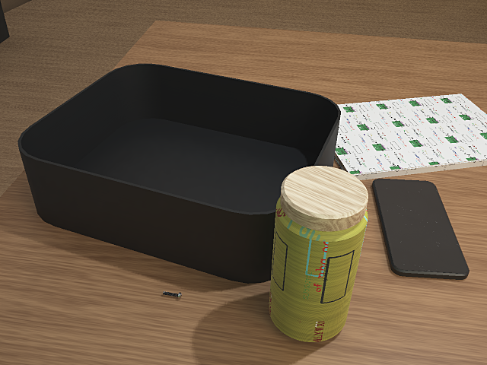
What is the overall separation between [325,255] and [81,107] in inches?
14.84

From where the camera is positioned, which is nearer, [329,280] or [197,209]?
[329,280]

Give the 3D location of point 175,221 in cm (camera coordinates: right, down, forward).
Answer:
(-6.1, 3.5, 45.7)

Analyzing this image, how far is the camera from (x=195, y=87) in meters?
0.660

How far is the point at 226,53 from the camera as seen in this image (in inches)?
35.86

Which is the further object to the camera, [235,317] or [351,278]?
[235,317]

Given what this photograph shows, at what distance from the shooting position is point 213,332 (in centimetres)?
42.6

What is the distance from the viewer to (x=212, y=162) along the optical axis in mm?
625

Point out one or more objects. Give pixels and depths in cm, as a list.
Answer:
- phone (418, 230): 52.2 cm
- jar (316, 251): 35.4 cm

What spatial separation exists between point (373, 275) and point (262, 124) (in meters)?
0.256

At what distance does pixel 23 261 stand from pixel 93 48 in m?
2.456

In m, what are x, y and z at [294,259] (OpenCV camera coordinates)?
(0.037, 0.056, 0.367)

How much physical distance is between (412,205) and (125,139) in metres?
0.366

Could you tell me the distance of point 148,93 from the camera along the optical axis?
2.255ft

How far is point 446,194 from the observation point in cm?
58.7

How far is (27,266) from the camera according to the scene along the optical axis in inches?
19.02

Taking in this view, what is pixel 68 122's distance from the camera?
58.5 centimetres

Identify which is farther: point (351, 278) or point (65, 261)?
point (65, 261)
